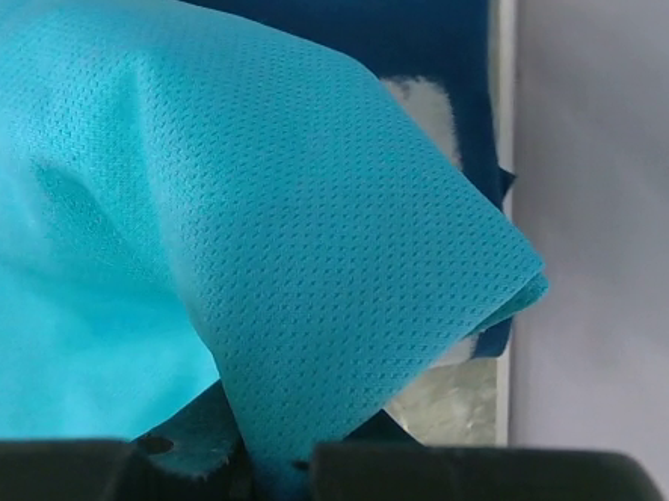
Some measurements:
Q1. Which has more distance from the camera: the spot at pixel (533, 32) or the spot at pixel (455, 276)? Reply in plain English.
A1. Of the spot at pixel (455, 276) and the spot at pixel (533, 32), the camera is farther from the spot at pixel (533, 32).

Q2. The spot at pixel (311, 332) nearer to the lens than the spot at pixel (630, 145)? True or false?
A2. true

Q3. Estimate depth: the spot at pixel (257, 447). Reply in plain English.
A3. Along the camera's viewing axis, the spot at pixel (257, 447) is 7.5 centimetres out.

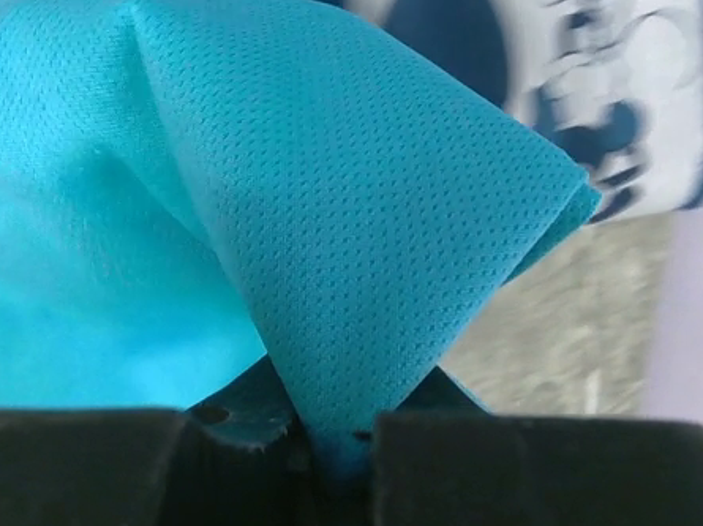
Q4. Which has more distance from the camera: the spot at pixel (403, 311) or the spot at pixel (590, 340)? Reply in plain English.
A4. Of the spot at pixel (590, 340) and the spot at pixel (403, 311), the camera is farther from the spot at pixel (590, 340).

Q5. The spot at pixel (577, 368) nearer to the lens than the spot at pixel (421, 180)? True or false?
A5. false

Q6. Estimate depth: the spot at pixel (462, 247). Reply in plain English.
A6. Along the camera's viewing axis, the spot at pixel (462, 247) is 9.1 centimetres out.

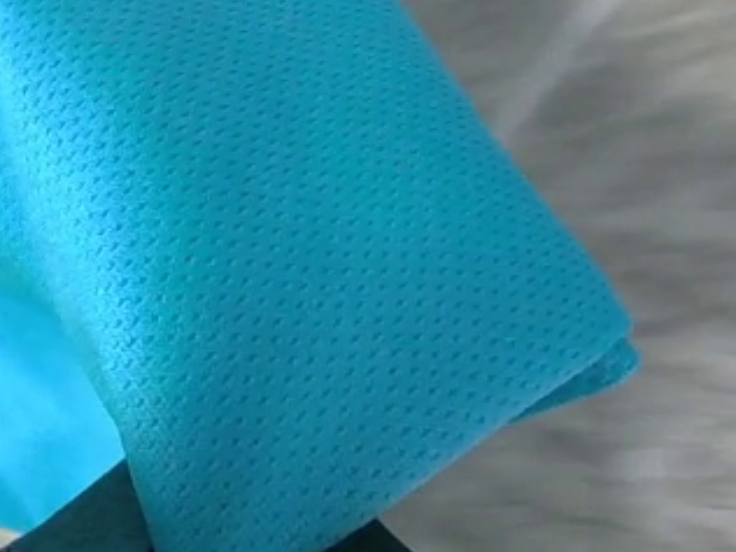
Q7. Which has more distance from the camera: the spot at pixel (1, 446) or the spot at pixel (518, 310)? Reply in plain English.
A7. Of the spot at pixel (518, 310) and the spot at pixel (1, 446), the camera is farther from the spot at pixel (1, 446).

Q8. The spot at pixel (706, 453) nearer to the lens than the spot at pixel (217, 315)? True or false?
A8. false

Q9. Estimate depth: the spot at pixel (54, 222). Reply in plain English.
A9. Along the camera's viewing axis, the spot at pixel (54, 222) is 10.2 centimetres out.

